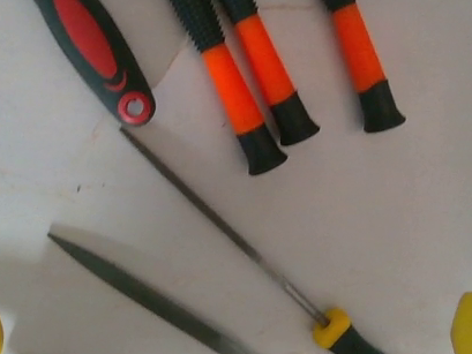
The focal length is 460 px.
<question>gap between jaw tips and the red-and-black handle at (x=83, y=28)? Measure in cm.</question>
<answer>10.1 cm.</answer>
